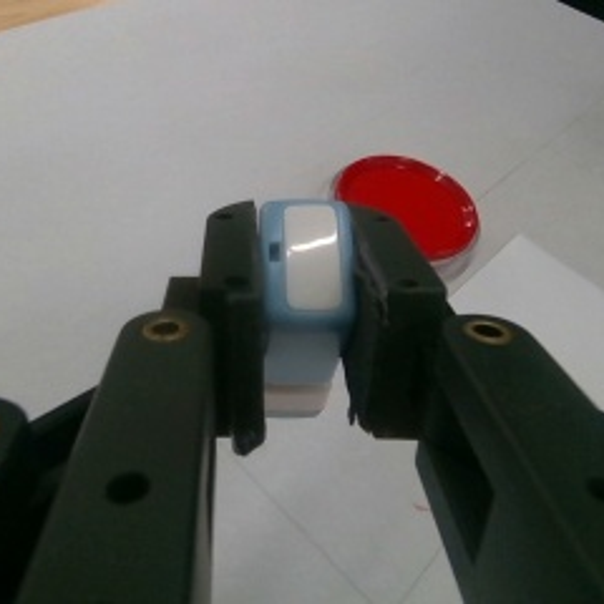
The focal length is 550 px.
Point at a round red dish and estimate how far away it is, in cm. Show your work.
Position in the image: (391, 182)
Endpoints: (356, 163), (474, 240)
Span in pixels = sqrt((474 - 356)**2 + (240 - 163)**2) = 141 px
True span ~ 7.4 cm
Depth = focal length * true span / span in pixels = 550 * 7.4 / 141 = 28.9 cm
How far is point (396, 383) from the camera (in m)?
0.089
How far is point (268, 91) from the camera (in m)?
0.355
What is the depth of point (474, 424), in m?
0.067
